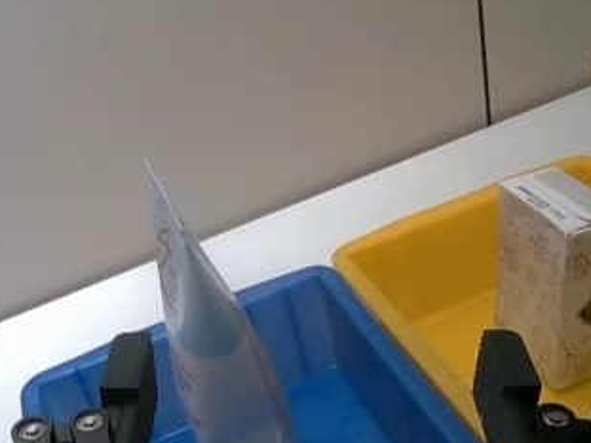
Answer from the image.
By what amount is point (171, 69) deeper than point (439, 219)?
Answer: 0.104 m
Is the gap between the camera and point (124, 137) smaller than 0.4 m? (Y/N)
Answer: N
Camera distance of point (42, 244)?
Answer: 0.550 m
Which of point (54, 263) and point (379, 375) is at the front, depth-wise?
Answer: point (379, 375)
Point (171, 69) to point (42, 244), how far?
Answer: 0.159 m
